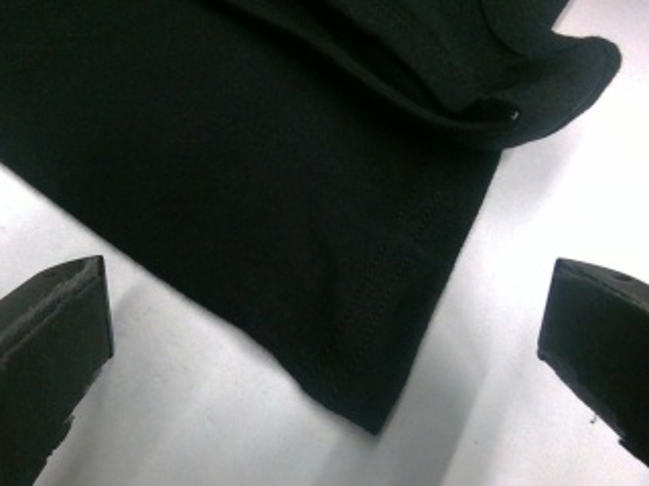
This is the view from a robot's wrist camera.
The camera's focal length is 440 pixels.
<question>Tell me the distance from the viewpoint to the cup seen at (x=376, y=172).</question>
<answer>Not in view.</answer>
